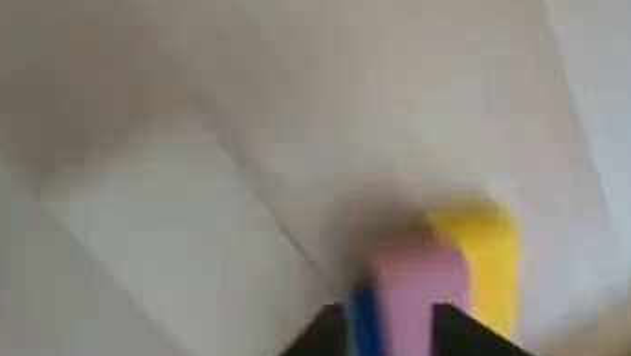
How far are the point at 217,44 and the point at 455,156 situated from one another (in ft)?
0.25

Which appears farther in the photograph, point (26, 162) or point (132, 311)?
point (132, 311)

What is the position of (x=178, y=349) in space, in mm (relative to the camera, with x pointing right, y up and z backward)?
(-41, -52, -176)

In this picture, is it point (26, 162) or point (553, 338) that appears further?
point (553, 338)

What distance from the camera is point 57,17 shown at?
0.14 meters

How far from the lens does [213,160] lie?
160 mm

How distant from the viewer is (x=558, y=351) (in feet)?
0.71

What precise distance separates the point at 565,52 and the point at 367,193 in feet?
0.23

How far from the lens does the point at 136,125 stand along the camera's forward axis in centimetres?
15.2

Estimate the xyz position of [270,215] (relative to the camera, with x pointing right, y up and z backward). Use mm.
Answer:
(-13, -11, -169)

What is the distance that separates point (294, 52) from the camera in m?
0.16

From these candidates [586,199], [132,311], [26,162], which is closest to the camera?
[26,162]

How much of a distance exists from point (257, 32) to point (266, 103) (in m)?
0.02

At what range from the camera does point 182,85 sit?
15.2 cm

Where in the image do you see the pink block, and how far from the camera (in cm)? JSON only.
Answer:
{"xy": [417, 301], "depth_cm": 17.2}

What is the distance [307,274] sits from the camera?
178mm

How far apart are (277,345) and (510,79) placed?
0.11 m

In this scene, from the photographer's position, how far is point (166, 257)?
0.17 metres
